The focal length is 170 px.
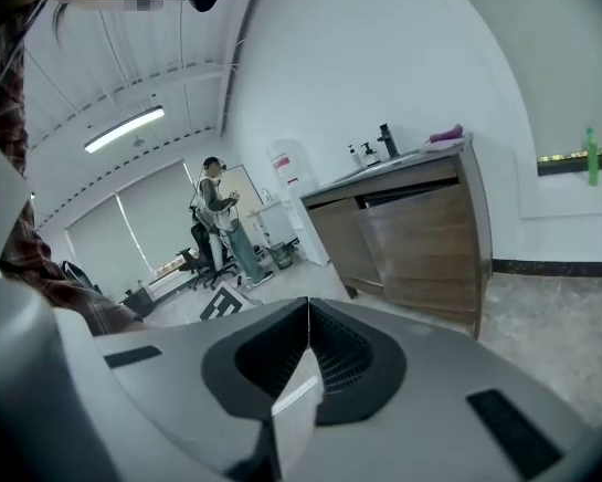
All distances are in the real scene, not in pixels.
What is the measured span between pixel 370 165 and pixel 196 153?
3.964 m

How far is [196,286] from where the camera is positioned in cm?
307.1

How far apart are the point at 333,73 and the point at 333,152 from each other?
1.868 ft

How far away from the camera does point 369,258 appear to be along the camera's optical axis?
2.474 feet

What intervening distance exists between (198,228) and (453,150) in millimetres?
2696

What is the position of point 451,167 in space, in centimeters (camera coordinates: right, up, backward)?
(36.7, 16.9, -29.2)

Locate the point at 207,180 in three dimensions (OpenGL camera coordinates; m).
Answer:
(-1.032, 0.632, -1.611)

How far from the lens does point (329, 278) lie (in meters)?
1.488

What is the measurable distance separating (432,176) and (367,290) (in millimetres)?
724

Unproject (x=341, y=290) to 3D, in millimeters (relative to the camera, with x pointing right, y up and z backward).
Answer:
(313, -385, -1259)

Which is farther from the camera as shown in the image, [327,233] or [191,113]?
[191,113]

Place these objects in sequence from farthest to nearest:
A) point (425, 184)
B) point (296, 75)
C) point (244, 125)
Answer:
point (244, 125) > point (296, 75) > point (425, 184)

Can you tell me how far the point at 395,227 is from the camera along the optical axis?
1.671ft

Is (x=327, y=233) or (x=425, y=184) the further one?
(x=327, y=233)

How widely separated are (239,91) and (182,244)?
3294 mm

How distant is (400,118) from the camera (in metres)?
0.649

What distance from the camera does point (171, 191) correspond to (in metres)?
3.169

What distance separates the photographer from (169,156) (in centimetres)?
292.8

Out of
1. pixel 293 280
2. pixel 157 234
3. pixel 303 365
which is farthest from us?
pixel 157 234

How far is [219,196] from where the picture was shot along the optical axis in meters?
1.724

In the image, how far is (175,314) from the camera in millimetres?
2235

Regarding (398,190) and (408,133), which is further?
(408,133)

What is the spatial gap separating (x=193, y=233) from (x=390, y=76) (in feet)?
8.959
